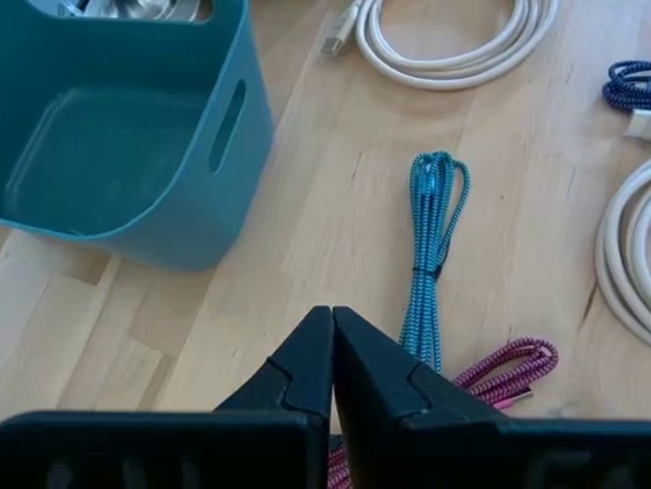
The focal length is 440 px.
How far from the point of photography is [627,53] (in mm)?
335

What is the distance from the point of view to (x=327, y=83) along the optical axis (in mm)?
371

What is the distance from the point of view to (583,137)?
1.042ft

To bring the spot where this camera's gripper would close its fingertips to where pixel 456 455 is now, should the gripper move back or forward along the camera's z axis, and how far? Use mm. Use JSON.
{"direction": "back", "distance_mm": 67}

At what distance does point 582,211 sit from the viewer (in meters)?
0.300

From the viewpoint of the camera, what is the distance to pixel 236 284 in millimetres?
320

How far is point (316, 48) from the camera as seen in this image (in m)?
0.386

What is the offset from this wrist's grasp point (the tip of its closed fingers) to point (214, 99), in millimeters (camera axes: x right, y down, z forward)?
(-60, -97, 121)

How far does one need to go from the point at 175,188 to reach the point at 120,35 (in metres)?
0.216

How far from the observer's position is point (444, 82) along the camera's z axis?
1.139ft

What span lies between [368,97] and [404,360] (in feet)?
1.034

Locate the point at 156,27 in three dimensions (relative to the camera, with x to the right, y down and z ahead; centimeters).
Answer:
(-13.0, -16.7, 32.7)

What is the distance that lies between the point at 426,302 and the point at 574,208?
0.116m

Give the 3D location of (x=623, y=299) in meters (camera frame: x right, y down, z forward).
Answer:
(0.179, 0.033, 0.279)

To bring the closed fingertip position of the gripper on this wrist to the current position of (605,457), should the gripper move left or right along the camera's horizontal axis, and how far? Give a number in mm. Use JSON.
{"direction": "right", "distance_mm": 22}

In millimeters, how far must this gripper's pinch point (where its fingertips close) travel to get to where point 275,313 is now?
203

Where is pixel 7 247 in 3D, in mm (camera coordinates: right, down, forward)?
(-284, 3, 366)

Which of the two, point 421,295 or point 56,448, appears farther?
point 421,295

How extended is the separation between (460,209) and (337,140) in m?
0.109

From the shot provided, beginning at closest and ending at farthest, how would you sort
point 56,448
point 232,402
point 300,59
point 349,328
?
point 56,448
point 232,402
point 349,328
point 300,59

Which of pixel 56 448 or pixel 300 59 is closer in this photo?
pixel 56 448

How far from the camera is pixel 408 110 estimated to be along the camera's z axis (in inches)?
13.70

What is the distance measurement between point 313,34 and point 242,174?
0.171 meters

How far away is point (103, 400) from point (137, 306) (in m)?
0.071

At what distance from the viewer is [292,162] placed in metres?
0.349

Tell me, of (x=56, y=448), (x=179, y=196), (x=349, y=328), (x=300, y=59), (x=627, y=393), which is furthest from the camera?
(x=300, y=59)
